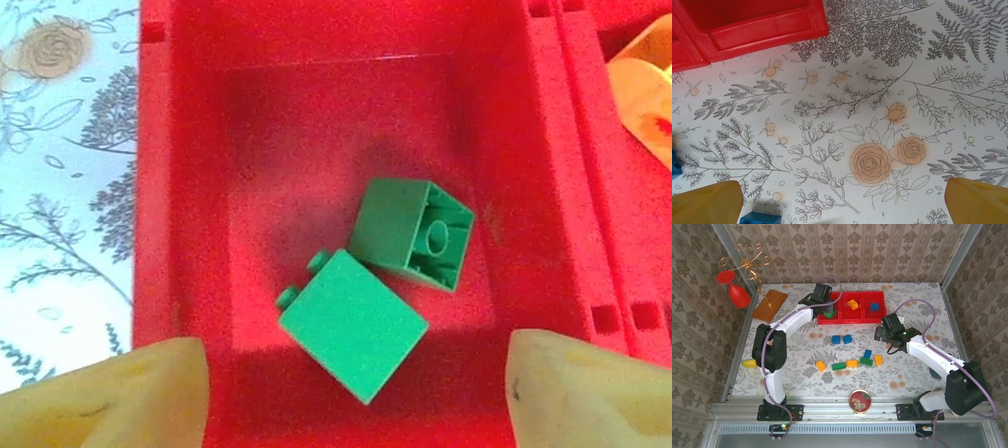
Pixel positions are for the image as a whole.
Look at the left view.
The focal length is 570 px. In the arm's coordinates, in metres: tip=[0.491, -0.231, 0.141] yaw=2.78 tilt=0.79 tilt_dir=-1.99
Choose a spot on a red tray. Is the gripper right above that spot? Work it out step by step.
Red tray: at (154, 169)
Spot straight below the gripper: (343, 357)
Gap right in the picture ≈ -0.050 m
Gap up in the picture ≈ 0.047 m
Picture right, in the arm's axes = (cos(yaw), sin(yaw)) = (cos(2.78), sin(2.78)) = (-0.935, 0.354)
Picture up, in the arm's axes = (-sin(yaw), cos(yaw)) = (-0.354, -0.935)
Move = gap right × picture right + gap up × picture up = -0.050 × (-0.935, 0.354) + 0.047 × (-0.354, -0.935) = (0.030, -0.062) m
Target = tip + move = (0.491, -0.231) + (0.030, -0.062) = (0.521, -0.293) m
Distance to move = √(0.030² + (-0.062)²) = 0.069 m
Lined up (within 0.02 m)? 0.069 ≥ 0.02, so no
